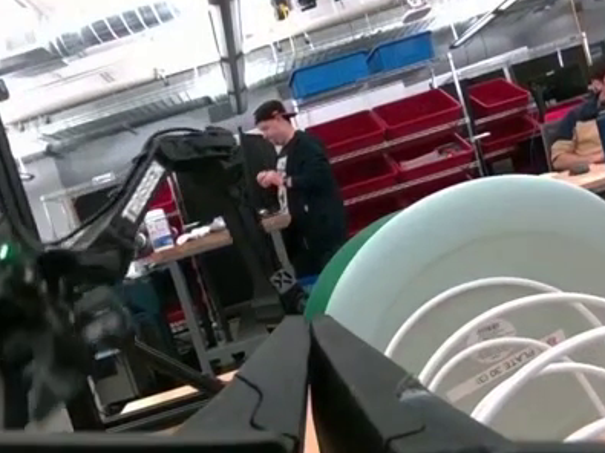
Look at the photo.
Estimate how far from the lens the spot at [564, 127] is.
approx. 111 in

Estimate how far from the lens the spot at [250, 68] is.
approx. 179 in

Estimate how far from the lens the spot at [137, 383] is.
approx. 98 in

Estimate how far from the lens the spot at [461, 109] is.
approx. 144 in

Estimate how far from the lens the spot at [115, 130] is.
approx. 187 in

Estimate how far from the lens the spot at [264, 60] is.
approx. 179 in

